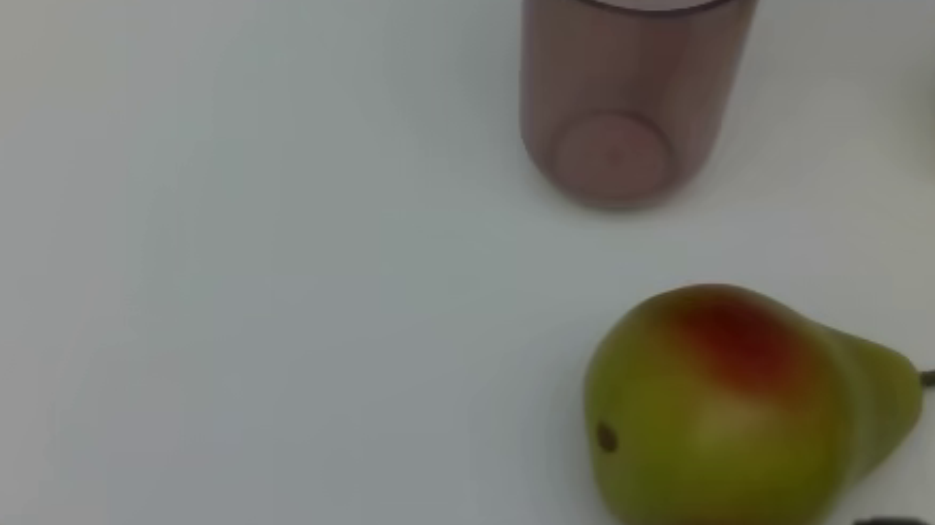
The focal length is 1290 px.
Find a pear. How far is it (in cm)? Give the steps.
Pixel: (737, 412)
Edges: (588, 374), (859, 479)
Size in the image = √((859 − 588)² + (479 − 374)²) = 291 px
True size ≈ 6.3 cm
Depth = focal length × true size / size in the image = 1290 × 6.3 / 291 = 27.9 cm
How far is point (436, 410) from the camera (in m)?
0.339
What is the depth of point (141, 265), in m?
0.366
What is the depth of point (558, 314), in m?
0.354
